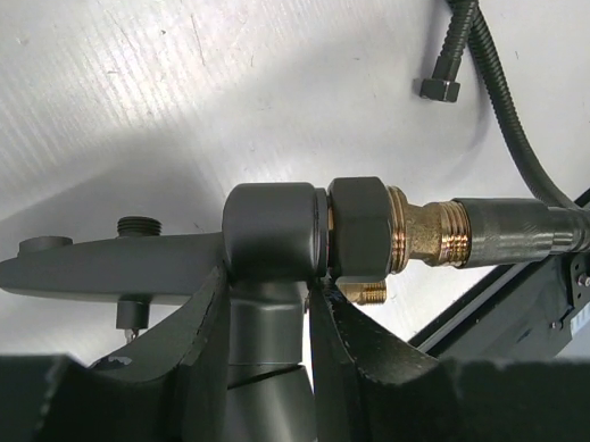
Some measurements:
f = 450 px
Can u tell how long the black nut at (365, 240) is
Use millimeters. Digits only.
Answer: 32
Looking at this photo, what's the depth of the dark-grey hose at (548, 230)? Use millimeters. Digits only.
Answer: 158
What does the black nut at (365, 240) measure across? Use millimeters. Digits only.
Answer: 16
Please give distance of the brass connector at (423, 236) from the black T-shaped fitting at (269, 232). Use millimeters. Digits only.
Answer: 50
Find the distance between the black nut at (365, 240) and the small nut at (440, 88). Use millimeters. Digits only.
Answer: 200
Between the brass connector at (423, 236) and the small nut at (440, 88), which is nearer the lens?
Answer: brass connector
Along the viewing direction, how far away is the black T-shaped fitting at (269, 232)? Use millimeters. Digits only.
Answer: 125
